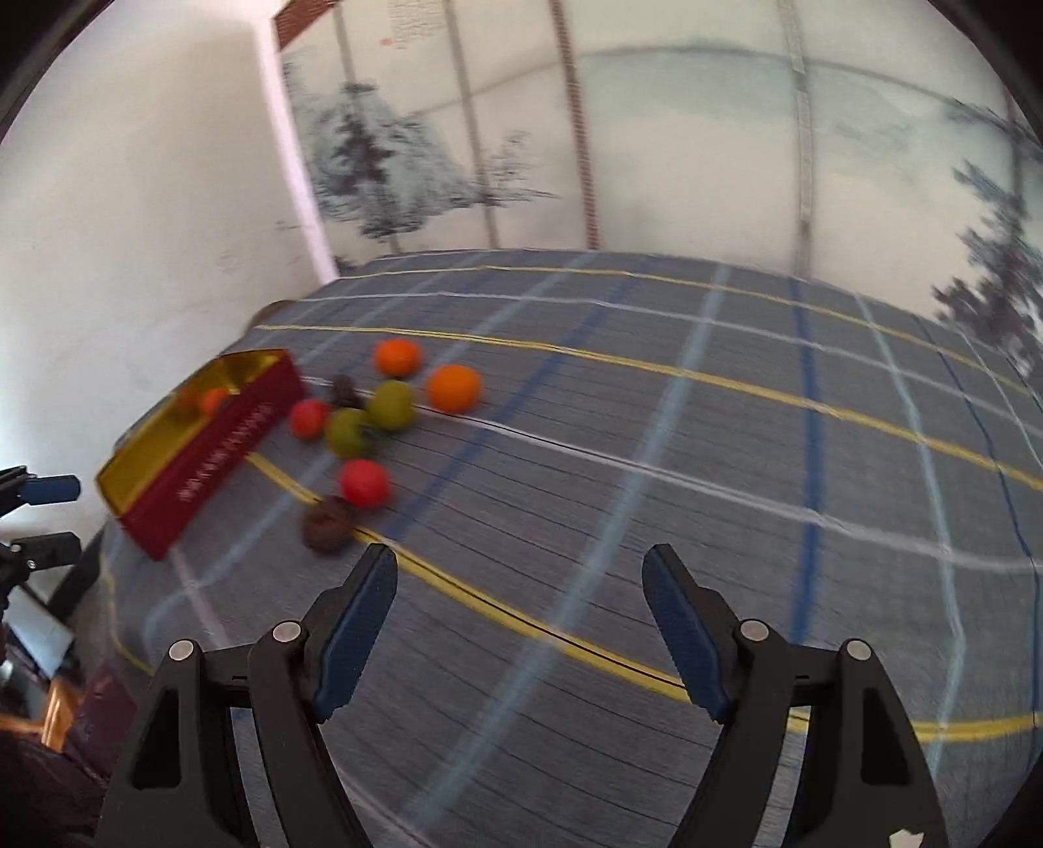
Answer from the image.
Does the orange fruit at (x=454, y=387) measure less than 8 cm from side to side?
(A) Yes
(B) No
(A) Yes

